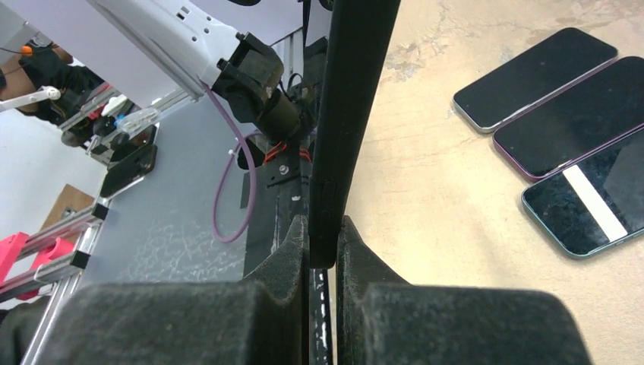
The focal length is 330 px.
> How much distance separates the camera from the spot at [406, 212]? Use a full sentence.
The spot at [406, 212] sits 34.8 cm from the camera.
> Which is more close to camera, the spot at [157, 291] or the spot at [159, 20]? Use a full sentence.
Of the spot at [157, 291] and the spot at [159, 20], the lower depth value goes to the spot at [157, 291].
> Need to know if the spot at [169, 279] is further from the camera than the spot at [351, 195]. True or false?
true
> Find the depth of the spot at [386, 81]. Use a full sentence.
The estimated depth of the spot at [386, 81] from the camera is 47.0 cm.
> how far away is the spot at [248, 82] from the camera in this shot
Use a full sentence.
From the viewpoint of this photo, the spot at [248, 82] is 39.6 cm away.
